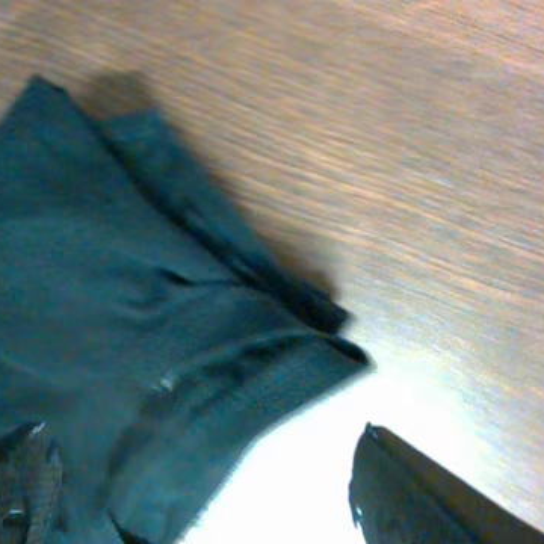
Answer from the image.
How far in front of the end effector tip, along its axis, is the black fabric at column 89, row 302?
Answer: Still 9.9 cm.
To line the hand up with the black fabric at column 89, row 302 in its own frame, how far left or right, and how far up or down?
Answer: In gripper coordinates, pointing the fingers straight at the black fabric at column 89, row 302 calls for a shift of 4.6 cm left and 2.1 cm down.
